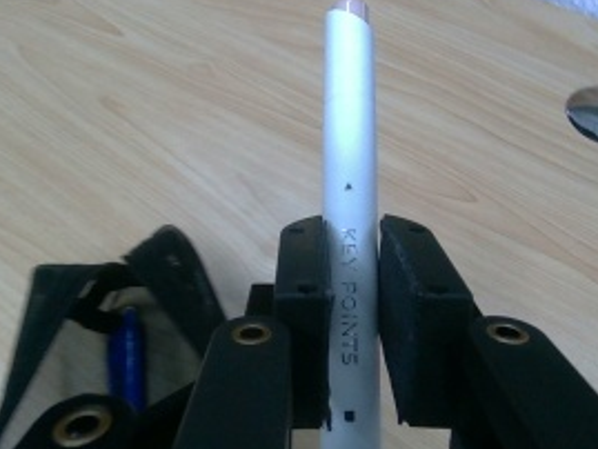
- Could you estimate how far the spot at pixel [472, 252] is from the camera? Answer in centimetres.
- 25.5 cm.
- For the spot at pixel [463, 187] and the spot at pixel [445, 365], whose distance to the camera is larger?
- The spot at pixel [463, 187].
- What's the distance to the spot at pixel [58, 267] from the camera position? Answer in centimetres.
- 19.3 cm.
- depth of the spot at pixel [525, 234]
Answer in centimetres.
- 25.9 cm.
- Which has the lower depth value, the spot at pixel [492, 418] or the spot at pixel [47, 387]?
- The spot at pixel [492, 418].
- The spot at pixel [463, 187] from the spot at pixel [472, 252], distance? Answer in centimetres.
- 4.2 cm.
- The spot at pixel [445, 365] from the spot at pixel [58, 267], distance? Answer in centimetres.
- 16.8 cm.
